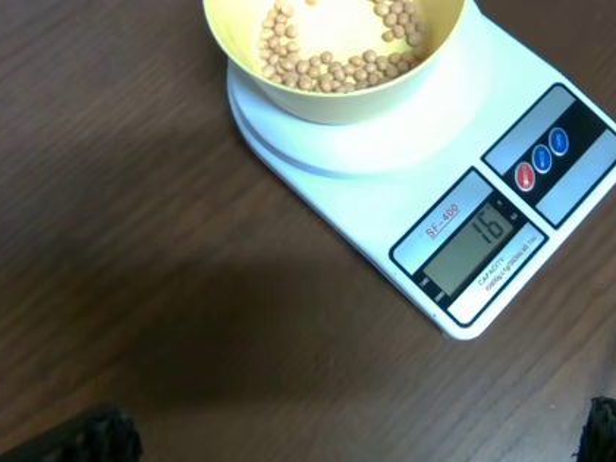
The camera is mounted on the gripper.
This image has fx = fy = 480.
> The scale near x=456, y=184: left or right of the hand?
right
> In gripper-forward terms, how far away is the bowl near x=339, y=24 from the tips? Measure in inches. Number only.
8.3
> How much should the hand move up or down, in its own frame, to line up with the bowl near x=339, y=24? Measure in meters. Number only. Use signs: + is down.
-0.076
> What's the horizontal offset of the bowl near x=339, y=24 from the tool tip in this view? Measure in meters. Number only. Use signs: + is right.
-0.011
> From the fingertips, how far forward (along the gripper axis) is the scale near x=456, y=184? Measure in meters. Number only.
0.173
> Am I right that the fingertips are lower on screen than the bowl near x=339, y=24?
yes
